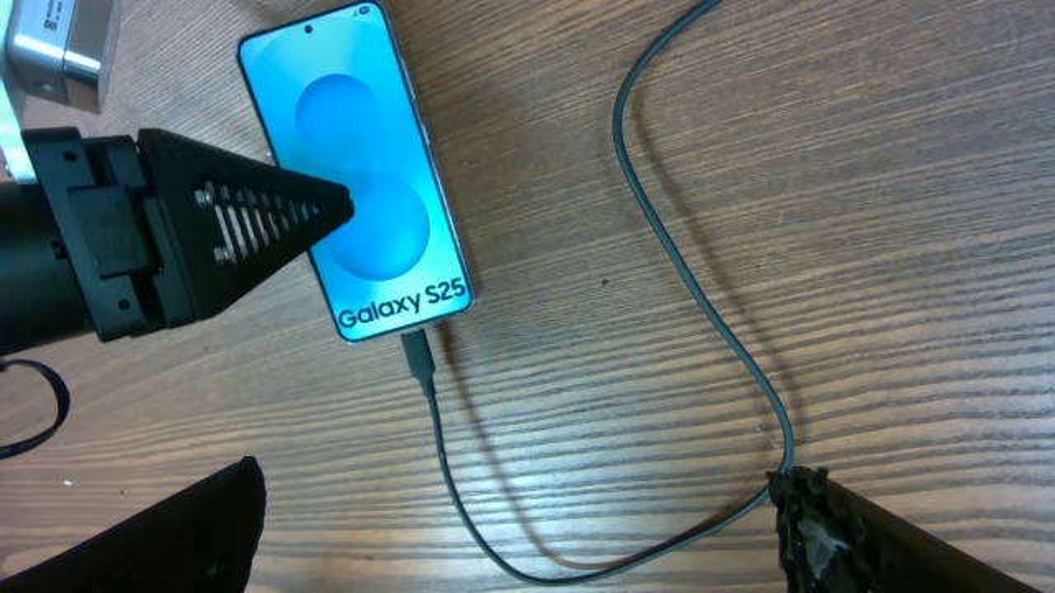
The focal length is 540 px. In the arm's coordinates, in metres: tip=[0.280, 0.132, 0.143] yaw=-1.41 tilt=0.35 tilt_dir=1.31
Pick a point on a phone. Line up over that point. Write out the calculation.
Phone: pixel (323, 68)
Where the gripper would land: (634, 281)
Error right in the picture ≈ -0.134 m
Error up in the picture ≈ 0.089 m
Picture right, in the arm's axes = (cos(yaw), sin(yaw)) = (cos(-1.41), sin(-1.41)) = (0.160, -0.987)
Picture up, in the arm's axes = (-sin(yaw), cos(yaw)) = (0.987, 0.160)
Move = error right · picture right + error up · picture up = -0.134 · (0.160, -0.987) + 0.089 · (0.987, 0.160) = (0.066, 0.146) m
Target = tip + move = (0.280, 0.132) + (0.066, 0.146) = (0.346, 0.278) m
Length of the move = √(0.066² + 0.146²) = 0.160 m
Lined up to begin with (within 0.02 m)? 0.160 ≥ 0.02, so no
